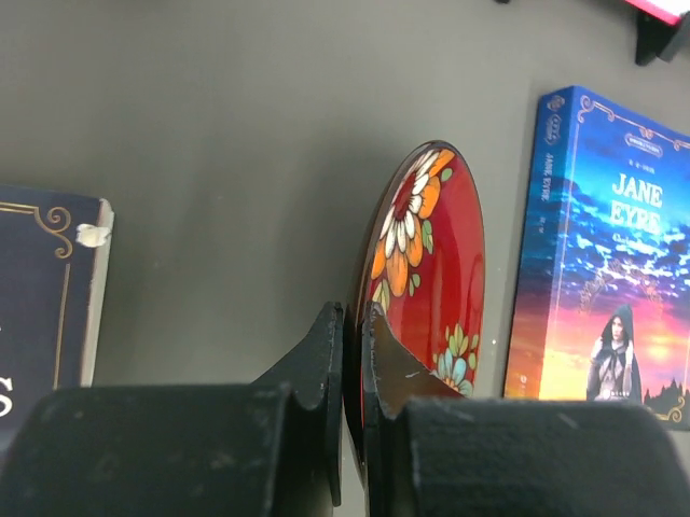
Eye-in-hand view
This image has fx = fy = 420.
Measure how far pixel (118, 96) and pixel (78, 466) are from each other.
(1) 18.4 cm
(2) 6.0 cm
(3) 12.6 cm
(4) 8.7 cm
(1) 18.4 cm

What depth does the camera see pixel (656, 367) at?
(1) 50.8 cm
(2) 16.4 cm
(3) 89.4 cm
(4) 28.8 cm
(4) 28.8 cm

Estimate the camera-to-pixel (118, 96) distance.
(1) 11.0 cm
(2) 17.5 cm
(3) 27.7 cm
(2) 17.5 cm

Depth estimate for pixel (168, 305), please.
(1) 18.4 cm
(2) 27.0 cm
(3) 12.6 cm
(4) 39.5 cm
(1) 18.4 cm

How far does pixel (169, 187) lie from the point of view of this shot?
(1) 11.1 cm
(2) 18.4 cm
(2) 18.4 cm

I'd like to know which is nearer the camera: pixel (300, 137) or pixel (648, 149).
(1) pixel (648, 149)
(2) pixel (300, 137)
(2) pixel (300, 137)

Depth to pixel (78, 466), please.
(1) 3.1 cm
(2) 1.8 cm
(1) 3.1 cm

